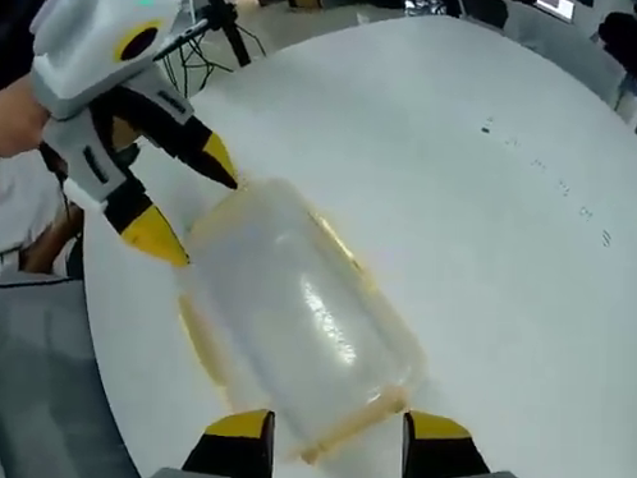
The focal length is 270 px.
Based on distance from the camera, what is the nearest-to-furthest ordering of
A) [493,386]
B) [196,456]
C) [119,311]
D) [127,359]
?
[196,456] < [493,386] < [127,359] < [119,311]

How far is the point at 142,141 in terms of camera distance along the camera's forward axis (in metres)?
0.459

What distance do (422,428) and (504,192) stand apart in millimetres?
259

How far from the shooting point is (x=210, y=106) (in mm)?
441

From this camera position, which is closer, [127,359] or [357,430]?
[357,430]

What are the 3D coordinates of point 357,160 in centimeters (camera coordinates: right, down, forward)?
(4.2, -8.8, 28.9)

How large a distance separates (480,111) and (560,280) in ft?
0.846

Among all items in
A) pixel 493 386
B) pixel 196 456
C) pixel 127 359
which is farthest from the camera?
pixel 127 359

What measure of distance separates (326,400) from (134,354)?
22.1 centimetres

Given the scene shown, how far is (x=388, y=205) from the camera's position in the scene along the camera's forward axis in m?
0.253

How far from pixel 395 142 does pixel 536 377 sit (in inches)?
11.21

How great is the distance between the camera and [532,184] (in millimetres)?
237

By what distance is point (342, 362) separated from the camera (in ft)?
0.631

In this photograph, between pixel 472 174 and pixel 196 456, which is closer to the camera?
pixel 196 456

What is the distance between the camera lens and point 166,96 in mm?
151

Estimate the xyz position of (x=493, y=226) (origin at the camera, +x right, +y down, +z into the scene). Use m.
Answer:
(0.167, -0.018, 0.222)

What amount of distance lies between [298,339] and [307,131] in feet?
0.838

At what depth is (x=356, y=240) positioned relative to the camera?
241 mm

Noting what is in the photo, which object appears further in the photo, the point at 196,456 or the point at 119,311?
the point at 119,311

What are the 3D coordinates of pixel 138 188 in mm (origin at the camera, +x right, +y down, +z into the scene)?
(-106, -34, 133)

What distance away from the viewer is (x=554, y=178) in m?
0.236

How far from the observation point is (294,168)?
30.1 centimetres

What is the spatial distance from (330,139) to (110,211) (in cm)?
25.6
